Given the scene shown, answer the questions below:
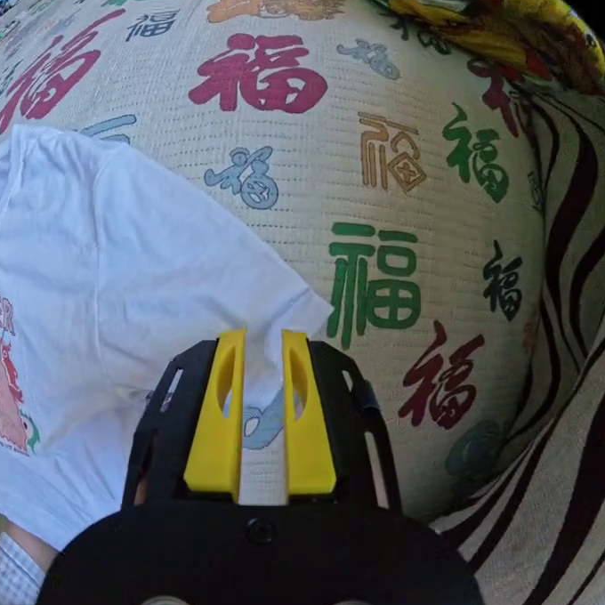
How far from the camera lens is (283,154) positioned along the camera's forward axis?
0.18 m

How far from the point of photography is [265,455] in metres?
0.20

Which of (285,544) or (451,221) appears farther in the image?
(451,221)

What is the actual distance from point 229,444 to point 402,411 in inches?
8.21

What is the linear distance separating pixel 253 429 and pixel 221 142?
240mm

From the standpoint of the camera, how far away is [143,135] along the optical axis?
0.531 ft

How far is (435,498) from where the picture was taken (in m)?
0.25

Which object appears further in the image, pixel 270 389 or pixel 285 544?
pixel 270 389

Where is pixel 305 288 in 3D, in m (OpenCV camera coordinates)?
(0.002, -0.011, 0.194)

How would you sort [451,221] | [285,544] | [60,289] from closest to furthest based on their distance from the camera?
[285,544]
[60,289]
[451,221]

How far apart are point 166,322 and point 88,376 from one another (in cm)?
9.8

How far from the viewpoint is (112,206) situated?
0.529 ft

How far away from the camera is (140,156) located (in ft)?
0.53

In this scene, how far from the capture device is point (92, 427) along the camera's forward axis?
6.53 inches

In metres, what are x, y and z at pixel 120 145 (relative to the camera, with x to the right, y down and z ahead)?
(-0.149, -0.144, 0.158)

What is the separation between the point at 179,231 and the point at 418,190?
206 mm

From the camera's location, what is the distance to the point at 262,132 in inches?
7.08

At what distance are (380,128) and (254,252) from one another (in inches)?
6.45

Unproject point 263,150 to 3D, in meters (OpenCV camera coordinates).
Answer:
(-0.027, -0.122, 0.181)

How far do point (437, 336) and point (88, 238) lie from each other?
0.32 meters

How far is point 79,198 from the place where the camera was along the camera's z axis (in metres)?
0.15

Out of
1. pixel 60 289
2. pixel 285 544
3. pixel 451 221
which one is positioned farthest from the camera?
pixel 451 221

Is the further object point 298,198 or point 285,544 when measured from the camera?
point 298,198
